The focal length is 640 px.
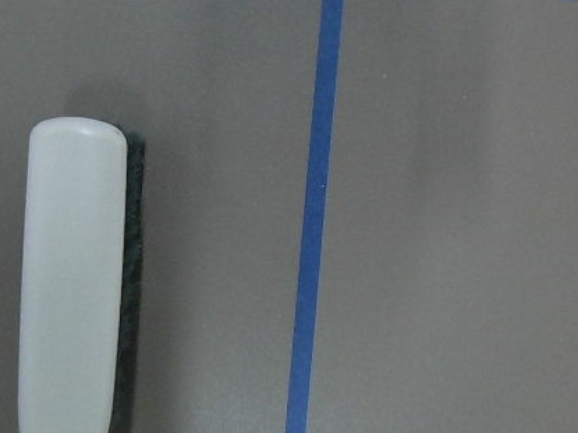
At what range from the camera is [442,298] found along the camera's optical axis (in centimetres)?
31.5

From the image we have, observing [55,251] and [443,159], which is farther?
[443,159]

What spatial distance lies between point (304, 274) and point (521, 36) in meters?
0.154

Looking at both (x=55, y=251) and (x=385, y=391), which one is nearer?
(x=55, y=251)

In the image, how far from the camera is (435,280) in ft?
1.031

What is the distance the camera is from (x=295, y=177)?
1.017 ft

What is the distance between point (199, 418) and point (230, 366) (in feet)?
0.097

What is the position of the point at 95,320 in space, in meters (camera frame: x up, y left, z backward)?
(-0.042, 0.077, -0.255)

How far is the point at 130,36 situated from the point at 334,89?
9.9 cm

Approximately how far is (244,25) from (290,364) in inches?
6.44

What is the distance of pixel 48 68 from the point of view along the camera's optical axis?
0.998 feet

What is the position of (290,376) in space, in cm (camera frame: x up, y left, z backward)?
(-7.9, -0.1, -31.3)

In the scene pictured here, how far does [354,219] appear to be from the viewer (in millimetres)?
312

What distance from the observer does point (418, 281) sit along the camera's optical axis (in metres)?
0.314

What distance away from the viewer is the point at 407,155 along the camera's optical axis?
31.2 cm

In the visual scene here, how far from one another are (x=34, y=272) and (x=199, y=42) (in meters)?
0.131

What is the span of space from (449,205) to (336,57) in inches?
3.51

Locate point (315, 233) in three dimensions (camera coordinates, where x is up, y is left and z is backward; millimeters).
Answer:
(-8, -13, -311)

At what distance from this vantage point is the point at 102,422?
0.847ft

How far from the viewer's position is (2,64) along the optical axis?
0.995 feet
